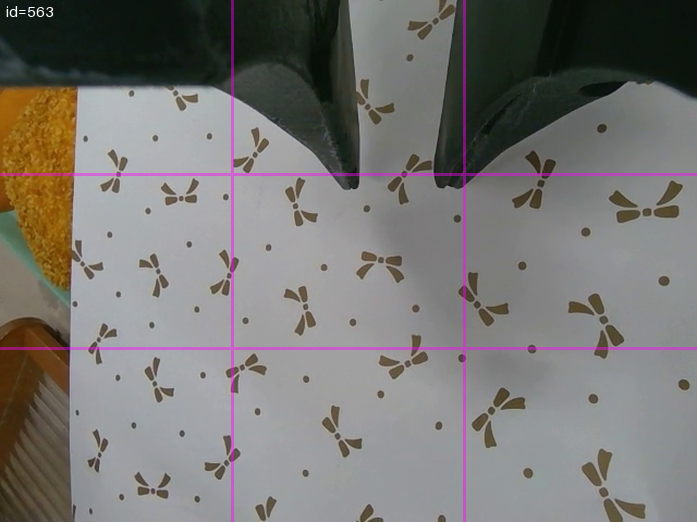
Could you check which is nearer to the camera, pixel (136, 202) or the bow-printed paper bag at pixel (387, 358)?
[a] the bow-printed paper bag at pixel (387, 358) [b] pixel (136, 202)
a

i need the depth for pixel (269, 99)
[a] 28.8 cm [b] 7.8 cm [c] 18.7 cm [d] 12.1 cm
b

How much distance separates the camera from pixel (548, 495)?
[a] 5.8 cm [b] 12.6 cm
b

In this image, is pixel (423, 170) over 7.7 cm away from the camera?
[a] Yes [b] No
a

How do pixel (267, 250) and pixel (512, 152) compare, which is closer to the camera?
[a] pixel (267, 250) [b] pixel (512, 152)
b

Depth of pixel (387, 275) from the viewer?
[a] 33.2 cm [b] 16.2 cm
b

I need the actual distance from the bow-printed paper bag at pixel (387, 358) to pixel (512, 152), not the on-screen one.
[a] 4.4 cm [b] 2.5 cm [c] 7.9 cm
c

